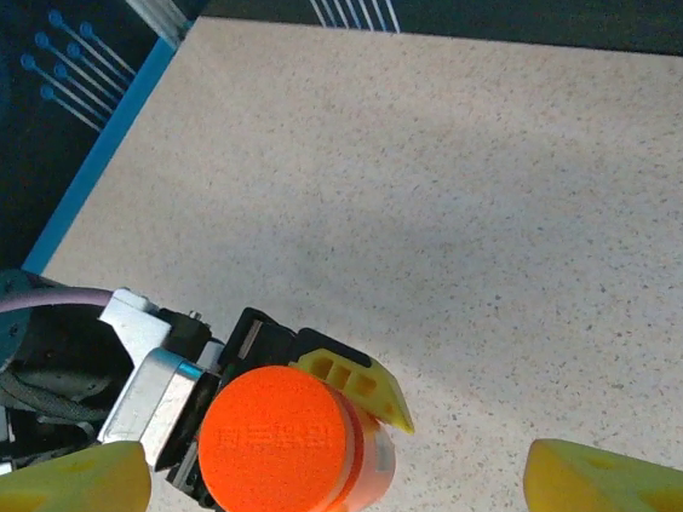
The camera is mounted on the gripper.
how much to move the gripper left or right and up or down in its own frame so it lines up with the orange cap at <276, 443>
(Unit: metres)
left: 0.018 m, then down: 0.037 m
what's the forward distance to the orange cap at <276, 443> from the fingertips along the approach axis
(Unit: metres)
0.043 m
